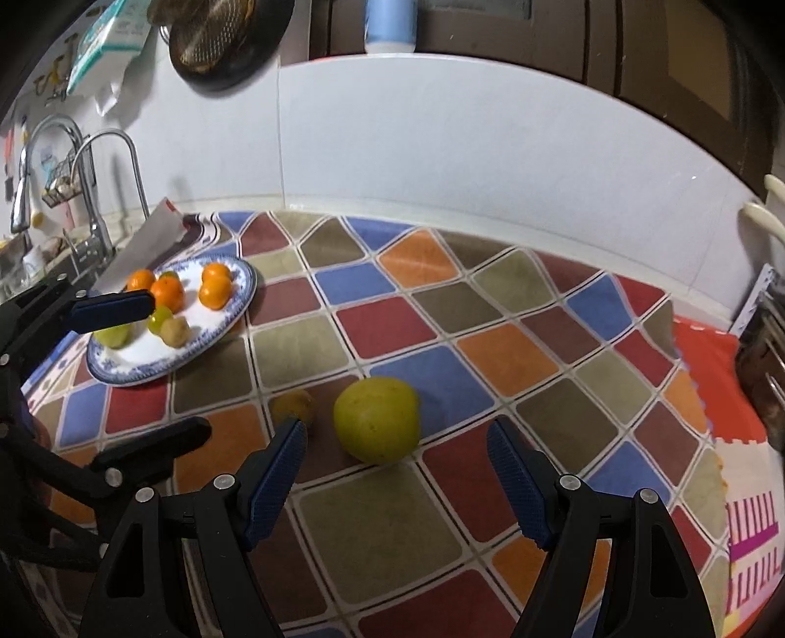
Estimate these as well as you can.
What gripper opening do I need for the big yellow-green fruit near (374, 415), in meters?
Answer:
about 0.046 m
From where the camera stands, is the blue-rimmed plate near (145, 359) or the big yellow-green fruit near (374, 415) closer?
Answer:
the big yellow-green fruit
